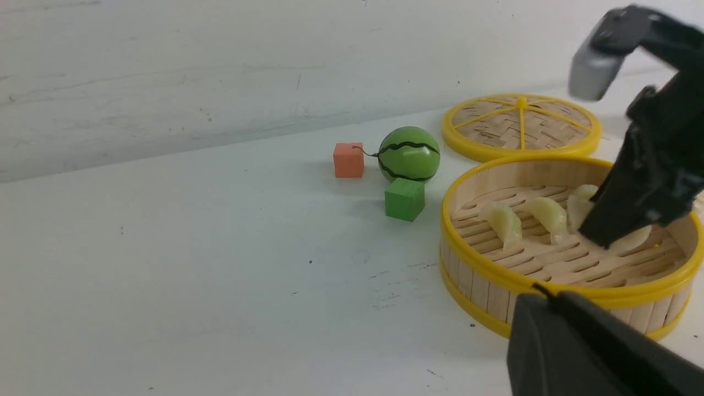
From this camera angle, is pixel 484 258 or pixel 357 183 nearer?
pixel 484 258

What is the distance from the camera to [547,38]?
0.843 metres

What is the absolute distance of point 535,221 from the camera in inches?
19.74

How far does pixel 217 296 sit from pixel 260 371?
109 millimetres

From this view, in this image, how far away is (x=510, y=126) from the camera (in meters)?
0.703

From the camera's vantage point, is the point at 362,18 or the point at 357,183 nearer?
the point at 357,183

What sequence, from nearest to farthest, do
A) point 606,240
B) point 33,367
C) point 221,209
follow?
1. point 606,240
2. point 33,367
3. point 221,209

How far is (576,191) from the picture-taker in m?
0.523

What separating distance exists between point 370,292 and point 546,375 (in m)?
0.391

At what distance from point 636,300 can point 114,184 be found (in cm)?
64.1

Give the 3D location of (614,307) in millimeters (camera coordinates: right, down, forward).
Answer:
(191, 76, 367)

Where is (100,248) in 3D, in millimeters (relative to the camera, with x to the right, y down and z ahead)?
(-289, 51, 567)

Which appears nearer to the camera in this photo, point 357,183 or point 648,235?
point 648,235

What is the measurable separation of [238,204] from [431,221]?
0.796 feet

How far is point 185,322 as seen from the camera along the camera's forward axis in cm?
45.9

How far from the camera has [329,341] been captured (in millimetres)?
428

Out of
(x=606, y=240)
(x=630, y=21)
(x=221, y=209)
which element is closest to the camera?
(x=630, y=21)

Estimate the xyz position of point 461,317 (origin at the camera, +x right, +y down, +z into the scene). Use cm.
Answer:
(9.5, 10.0, 44.1)

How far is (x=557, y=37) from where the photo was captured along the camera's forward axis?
2.783 ft

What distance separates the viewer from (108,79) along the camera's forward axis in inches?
27.81

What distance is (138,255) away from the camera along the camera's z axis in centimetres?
55.1

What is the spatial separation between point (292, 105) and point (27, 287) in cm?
44.1

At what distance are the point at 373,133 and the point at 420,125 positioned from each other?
78 mm
